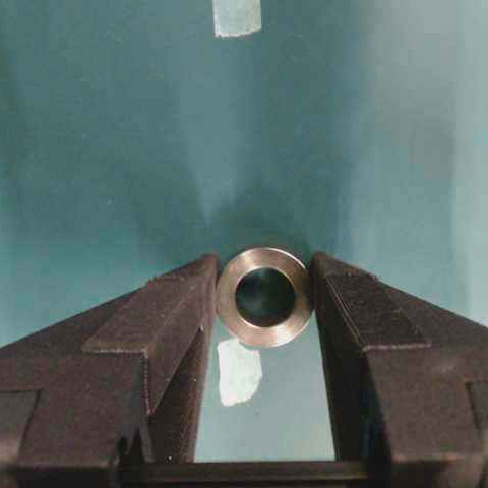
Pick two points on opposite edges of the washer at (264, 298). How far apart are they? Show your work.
True size ≈ 2.5 cm
Endpoints: (264, 247), (264, 347)
Size in the image = 347 − 247 = 100 px
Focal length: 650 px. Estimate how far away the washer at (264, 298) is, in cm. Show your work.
Distance = focal length × true size ÷ size in the image = 650 × 2.5 ÷ 100 = 16.2 cm
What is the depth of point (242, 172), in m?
0.147
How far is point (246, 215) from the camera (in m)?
0.148
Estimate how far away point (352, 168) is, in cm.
14.7
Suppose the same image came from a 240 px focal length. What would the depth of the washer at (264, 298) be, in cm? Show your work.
Distance = focal length × true size ÷ size in the image = 240 × 2.5 ÷ 100 = 6.0 cm
